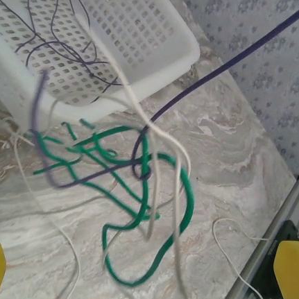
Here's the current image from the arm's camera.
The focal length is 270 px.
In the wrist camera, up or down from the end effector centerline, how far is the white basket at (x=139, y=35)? Up: 0.058 metres.
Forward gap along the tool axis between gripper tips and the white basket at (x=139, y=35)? Around 0.344 metres.
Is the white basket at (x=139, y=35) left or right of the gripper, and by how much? Right: 0.001 metres.
